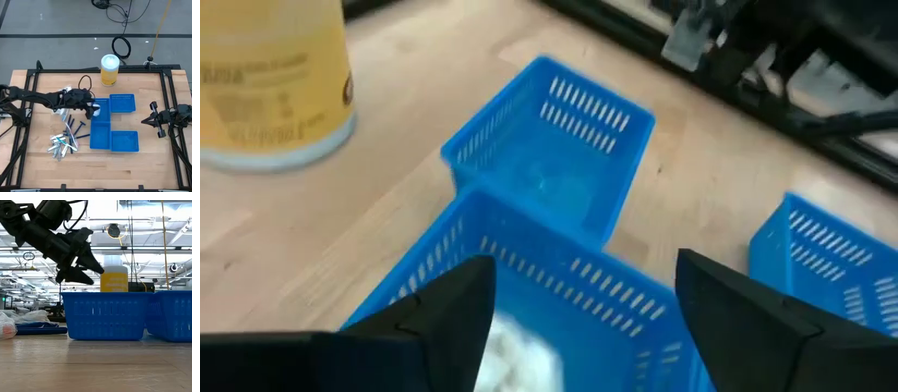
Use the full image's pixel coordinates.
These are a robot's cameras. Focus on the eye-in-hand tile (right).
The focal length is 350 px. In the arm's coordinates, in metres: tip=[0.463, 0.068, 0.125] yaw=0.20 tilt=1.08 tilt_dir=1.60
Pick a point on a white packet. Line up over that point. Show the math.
White packet: pixel (511, 348)
Spot straight below the gripper: (504, 365)
Gap right in the image ≈ 0.003 m
Gap up in the image ≈ 0.010 m
Image right, in the arm's axes = (cos(yaw), sin(yaw)) = (cos(0.20), sin(0.20)) = (0.980, 0.199)
Image up, in the arm's axes = (-sin(yaw), cos(yaw)) = (-0.199, 0.980)
Move = gap right × image right + gap up × image up = 0.003 × (0.980, 0.199) + 0.010 × (-0.199, 0.980) = (0.001, 0.010) m
Target = tip + move = (0.463, 0.068) + (0.001, 0.010) = (0.464, 0.078) m
Length of the move = √(0.001² + 0.010²) = 0.010 m
Lined up before the move (within 0.02 m)? 0.010 < 0.02, so yes
